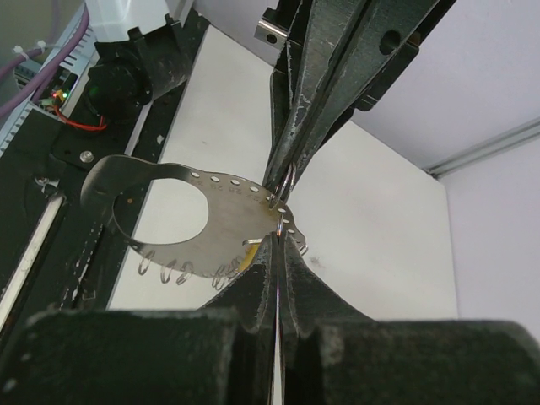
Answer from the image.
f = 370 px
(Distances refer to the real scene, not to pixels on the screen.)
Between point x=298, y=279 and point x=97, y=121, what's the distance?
0.429 meters
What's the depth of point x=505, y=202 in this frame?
0.792 meters
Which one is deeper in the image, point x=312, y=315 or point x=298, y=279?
point x=298, y=279
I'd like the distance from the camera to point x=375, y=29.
0.145 meters
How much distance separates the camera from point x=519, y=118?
0.782 meters
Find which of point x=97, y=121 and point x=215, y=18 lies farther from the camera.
point x=215, y=18
